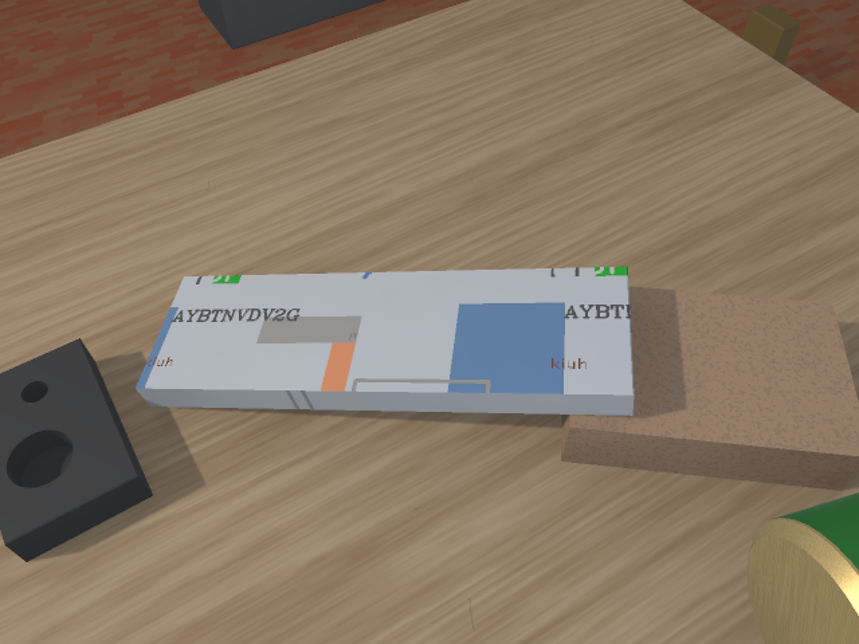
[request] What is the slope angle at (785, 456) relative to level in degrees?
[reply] 90°
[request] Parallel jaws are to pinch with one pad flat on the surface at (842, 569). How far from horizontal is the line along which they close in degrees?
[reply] 43°
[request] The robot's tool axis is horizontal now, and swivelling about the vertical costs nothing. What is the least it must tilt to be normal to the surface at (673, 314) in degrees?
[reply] 90°
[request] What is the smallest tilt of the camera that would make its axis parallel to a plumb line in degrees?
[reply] 38°
